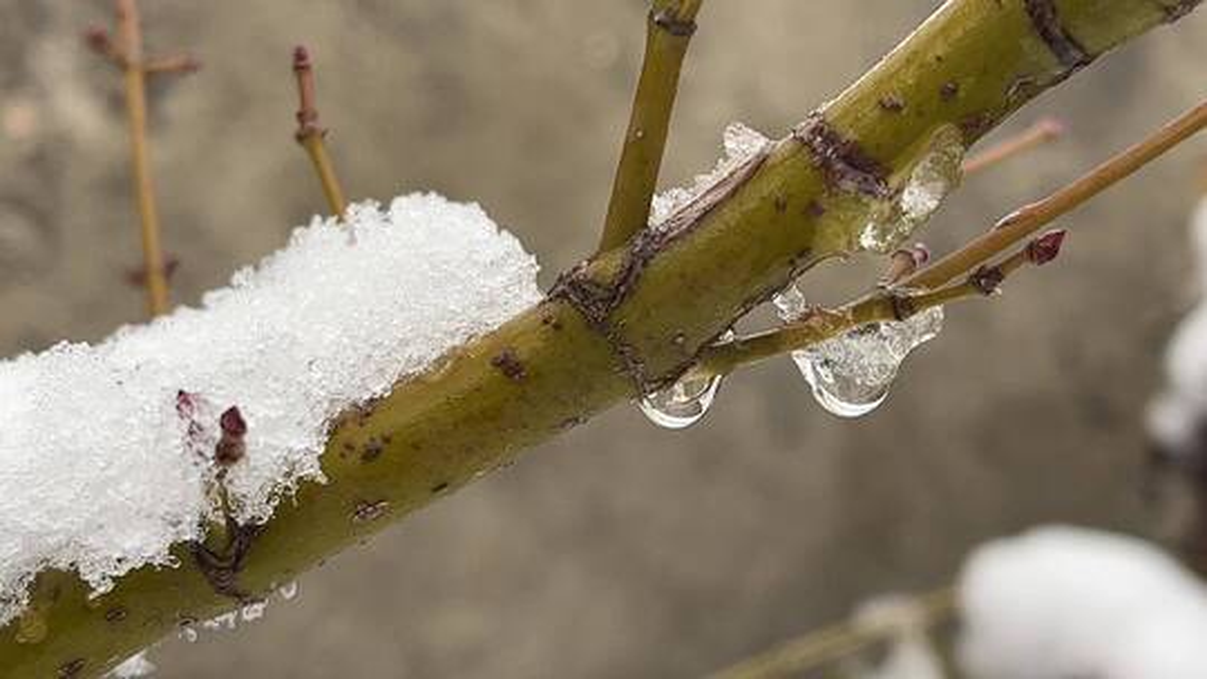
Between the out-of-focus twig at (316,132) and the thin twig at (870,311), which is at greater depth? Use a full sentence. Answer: Checking the out-of-focus twig at (316,132) against the thin twig at (870,311), the farther from the camera turns out to be the out-of-focus twig.
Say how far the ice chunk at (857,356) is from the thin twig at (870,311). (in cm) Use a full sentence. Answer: The vector from the ice chunk at (857,356) to the thin twig at (870,311) has a length of 2.1cm.
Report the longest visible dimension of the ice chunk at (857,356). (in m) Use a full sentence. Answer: In real life, the ice chunk at (857,356) is about 0.013m long.
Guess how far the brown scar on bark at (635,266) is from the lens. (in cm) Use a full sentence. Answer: From where the picture was taken, the brown scar on bark at (635,266) is about 17.6cm away.
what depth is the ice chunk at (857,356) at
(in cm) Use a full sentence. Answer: Looking through the camera, the ice chunk at (857,356) is about 19.0cm away.
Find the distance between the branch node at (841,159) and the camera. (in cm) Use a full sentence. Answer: The range from the camera to the branch node at (841,159) is 16.9cm.
